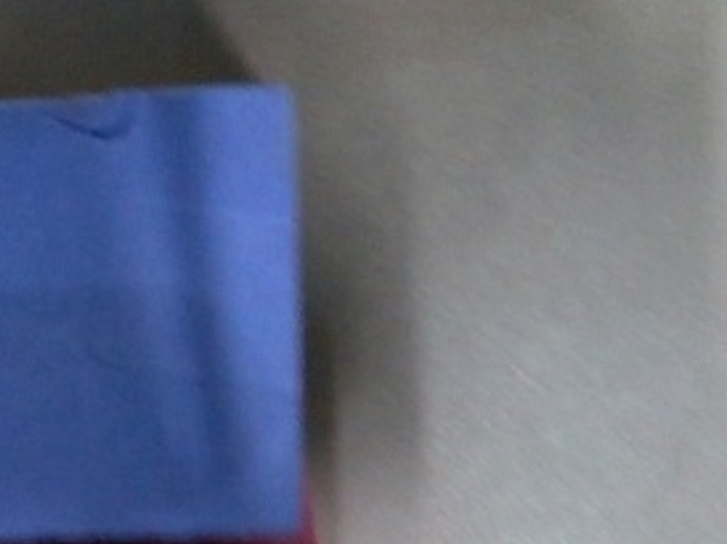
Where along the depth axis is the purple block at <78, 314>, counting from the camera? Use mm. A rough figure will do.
~132mm

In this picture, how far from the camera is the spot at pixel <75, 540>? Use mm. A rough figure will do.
~147mm

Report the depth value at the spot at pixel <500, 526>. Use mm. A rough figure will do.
~201mm

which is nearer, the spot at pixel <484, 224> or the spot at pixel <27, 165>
The spot at pixel <27, 165>

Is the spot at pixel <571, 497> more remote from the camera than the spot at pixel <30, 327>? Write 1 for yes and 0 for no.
1

